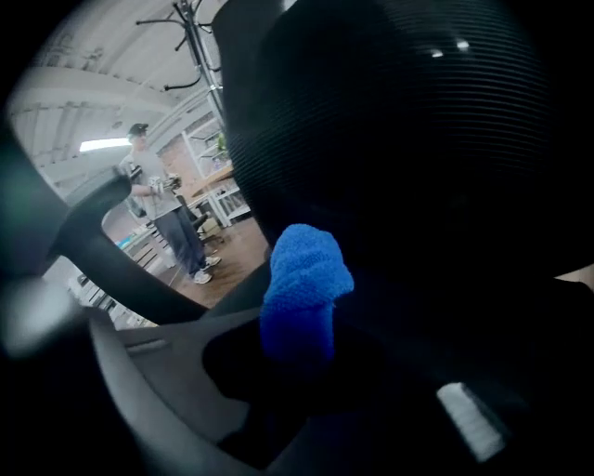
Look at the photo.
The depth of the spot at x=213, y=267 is 4.6 feet.
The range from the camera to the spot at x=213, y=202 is 7.8 feet.
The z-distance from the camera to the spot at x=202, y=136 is 6.6 feet.
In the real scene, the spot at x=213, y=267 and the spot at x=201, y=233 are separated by 3.7 feet, point to point.
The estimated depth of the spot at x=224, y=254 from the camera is 5.2 feet.
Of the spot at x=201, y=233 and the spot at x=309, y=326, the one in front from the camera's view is the spot at x=309, y=326.
